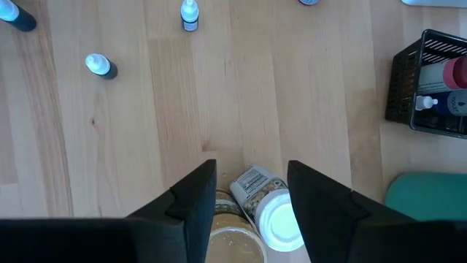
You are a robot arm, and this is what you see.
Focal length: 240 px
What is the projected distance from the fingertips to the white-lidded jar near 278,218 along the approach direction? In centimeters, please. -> 4.7 cm.
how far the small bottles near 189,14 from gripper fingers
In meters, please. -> 0.187 m.
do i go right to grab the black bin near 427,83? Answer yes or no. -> Yes.
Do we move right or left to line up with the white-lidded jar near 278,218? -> Right.
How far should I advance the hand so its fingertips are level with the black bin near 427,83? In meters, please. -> 0.183 m.
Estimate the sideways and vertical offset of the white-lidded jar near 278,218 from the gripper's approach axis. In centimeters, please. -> 2.4 cm right; 6.8 cm down.
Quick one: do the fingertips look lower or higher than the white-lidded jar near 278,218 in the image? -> Higher.
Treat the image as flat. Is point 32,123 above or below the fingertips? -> Above.
